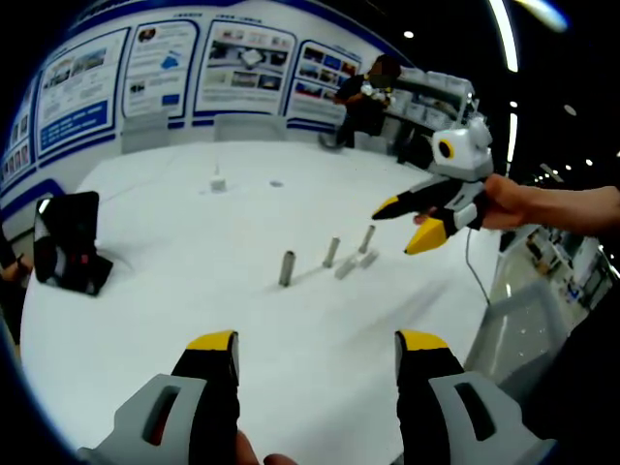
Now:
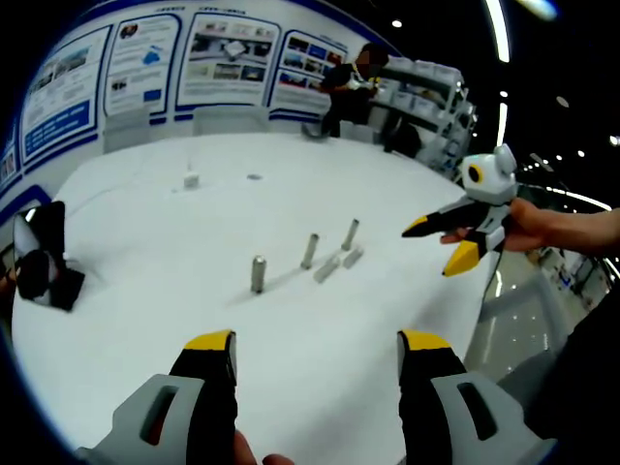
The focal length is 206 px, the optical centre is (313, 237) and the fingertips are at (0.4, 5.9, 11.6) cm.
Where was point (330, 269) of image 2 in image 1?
[349, 269]
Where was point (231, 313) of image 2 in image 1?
[258, 303]
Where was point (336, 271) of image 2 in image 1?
[353, 270]
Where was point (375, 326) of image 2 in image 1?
[388, 325]
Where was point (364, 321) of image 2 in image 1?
[379, 316]
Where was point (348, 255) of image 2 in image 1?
[364, 257]
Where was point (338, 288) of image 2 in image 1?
[356, 286]
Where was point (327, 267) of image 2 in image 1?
[346, 267]
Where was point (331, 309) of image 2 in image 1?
[350, 303]
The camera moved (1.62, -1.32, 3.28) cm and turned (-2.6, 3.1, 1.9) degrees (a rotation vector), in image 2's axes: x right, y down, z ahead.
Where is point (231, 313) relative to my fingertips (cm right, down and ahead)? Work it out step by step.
Match in image 1: (258, 303)
Lens distortion: too large to triangulate
Depth ~ 21.3 cm
Right of the camera ~ -9.5 cm
Down from the camera ~ 8.8 cm
Offset = (right, down, depth) - fingertips = (-9.5, 8.8, 21.3) - (0.4, 5.9, 11.6) = (-9.9, 2.9, 9.7) cm
If I closed now, would that point be between the fingertips? no
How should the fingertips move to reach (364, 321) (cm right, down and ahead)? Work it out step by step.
Match in image 1: (379, 316)
Lens distortion: small
Without the rotation = (379, 316) rotated by (2.6, -3.1, -1.9) degrees = (368, 302)
Shift in y = 302 - 321 = -19 px
Pixels from centre = 302 - 237 = 65 px
Depth = (focal length * move down - pixels from centre * move ahead) / shift = (206 * (-1.32) - 65 * 3.28) / (-19) = (-271.92 - 213.2) / (-19) = -485.12 / (-19) = 25.5 cm
Right of the camera ~ 6.9 cm
Down from the camera ~ 11.3 cm
Offset = (right, down, depth) - fingertips = (6.9, 11.3, 25.5) - (0.4, 5.9, 11.6) = (6.5, 5.4, 13.9) cm
If I closed now, would that point be between the fingertips? no
